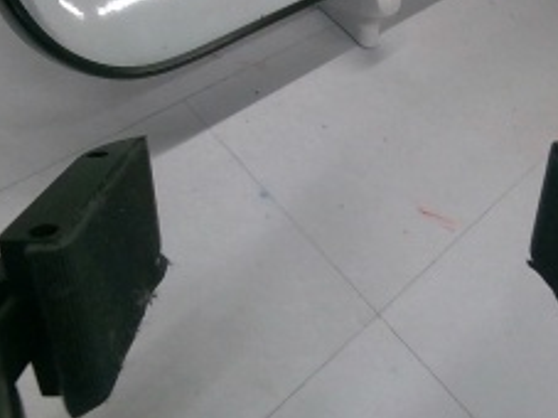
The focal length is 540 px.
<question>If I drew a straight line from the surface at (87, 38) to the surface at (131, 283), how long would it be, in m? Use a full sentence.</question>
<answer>distance from the surface at (87, 38) to the surface at (131, 283) is roughly 0.070 m</answer>
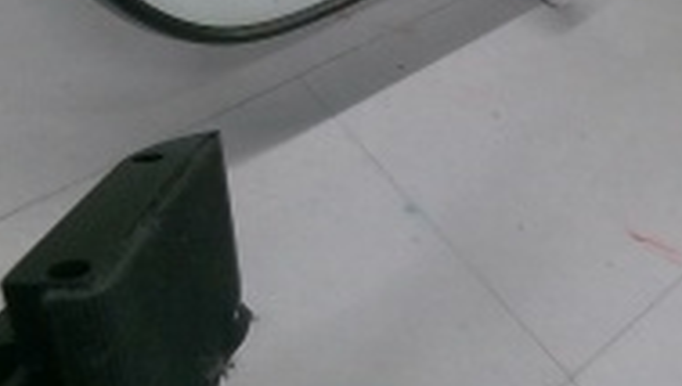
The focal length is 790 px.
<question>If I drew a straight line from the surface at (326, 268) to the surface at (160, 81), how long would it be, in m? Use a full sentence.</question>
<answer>distance from the surface at (326, 268) to the surface at (160, 81) is roughly 0.057 m</answer>
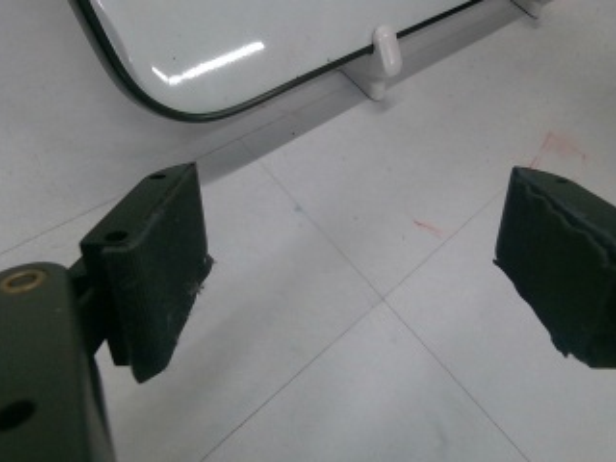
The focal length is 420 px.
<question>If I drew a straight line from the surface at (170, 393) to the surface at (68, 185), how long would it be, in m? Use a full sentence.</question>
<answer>distance from the surface at (170, 393) to the surface at (68, 185) is roughly 0.086 m</answer>
